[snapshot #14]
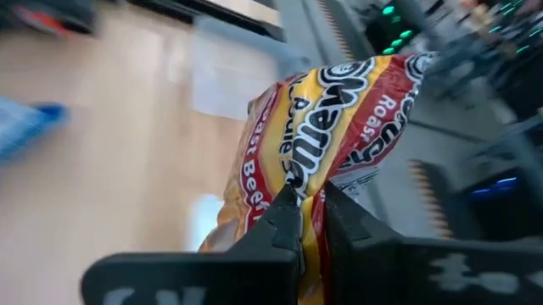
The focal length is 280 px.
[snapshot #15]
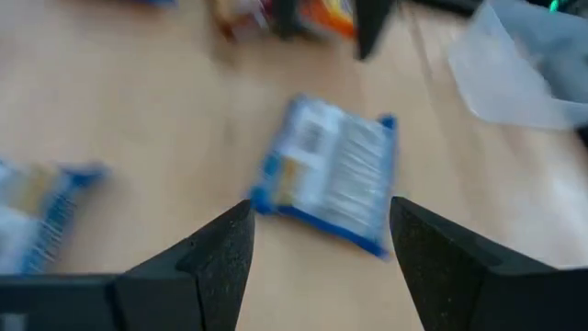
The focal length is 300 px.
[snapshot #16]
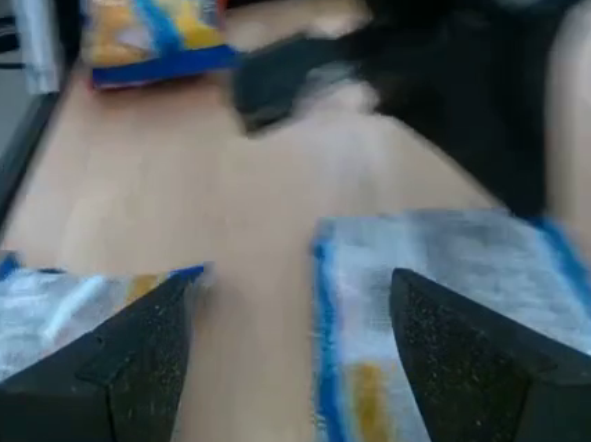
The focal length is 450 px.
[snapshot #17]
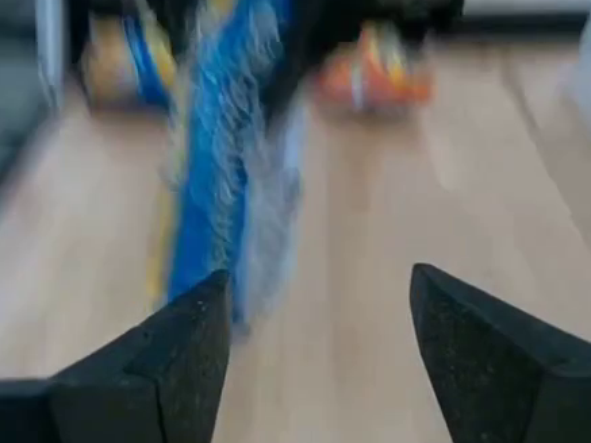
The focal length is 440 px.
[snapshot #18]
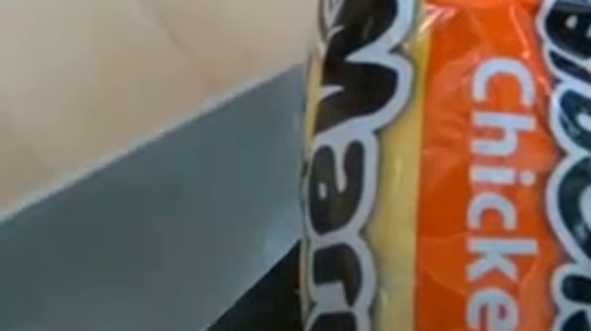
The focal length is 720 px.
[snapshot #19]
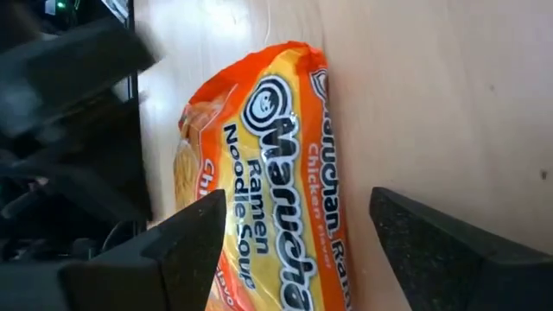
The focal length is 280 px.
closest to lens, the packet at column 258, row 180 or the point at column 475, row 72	the point at column 475, row 72
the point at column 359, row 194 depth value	0.1 meters
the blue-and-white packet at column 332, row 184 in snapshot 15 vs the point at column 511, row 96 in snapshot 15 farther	the point at column 511, row 96 in snapshot 15
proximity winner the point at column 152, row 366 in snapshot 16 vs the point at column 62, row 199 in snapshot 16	the point at column 152, row 366 in snapshot 16
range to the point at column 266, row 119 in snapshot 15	0.3 meters
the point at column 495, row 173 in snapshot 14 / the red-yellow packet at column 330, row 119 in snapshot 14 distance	2.9 meters
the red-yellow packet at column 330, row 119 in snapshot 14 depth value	0.1 meters
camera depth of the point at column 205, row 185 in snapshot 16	0.3 meters
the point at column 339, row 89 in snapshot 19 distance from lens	0.1 meters
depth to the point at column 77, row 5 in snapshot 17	0.5 meters
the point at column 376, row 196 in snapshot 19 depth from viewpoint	0.1 meters
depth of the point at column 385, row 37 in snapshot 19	0.1 meters
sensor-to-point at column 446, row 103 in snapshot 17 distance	0.4 meters
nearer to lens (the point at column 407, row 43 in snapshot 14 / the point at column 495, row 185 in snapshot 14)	the point at column 495, row 185 in snapshot 14
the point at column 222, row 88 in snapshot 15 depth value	0.3 meters
